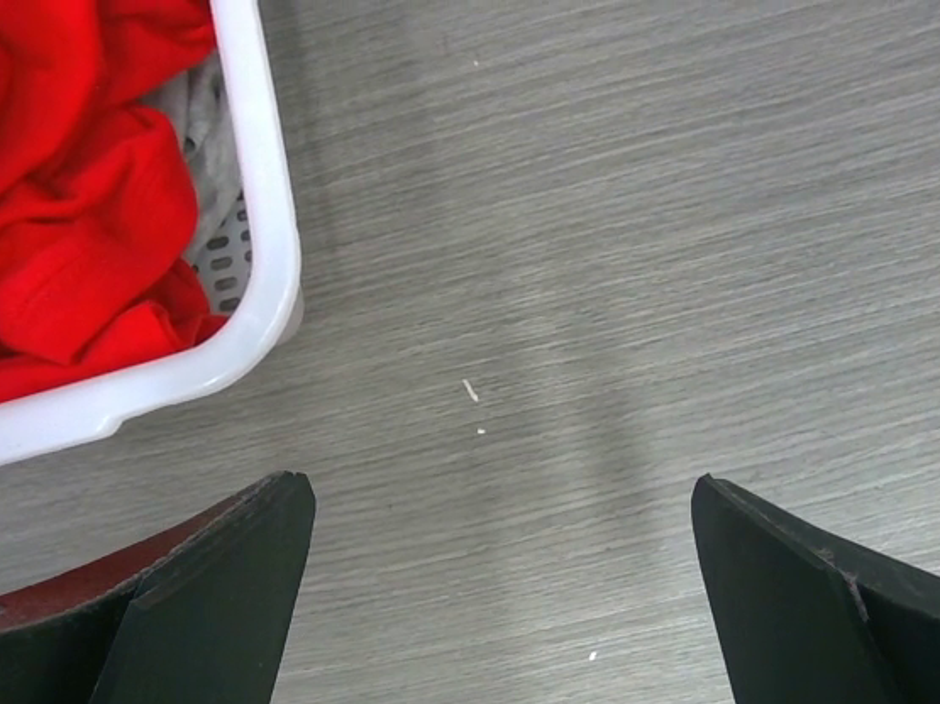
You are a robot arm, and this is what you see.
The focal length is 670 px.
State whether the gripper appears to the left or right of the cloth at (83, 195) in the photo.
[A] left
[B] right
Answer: [B]
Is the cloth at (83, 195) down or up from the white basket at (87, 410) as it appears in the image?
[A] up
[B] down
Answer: [A]
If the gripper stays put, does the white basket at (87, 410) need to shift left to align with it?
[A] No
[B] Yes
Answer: [A]
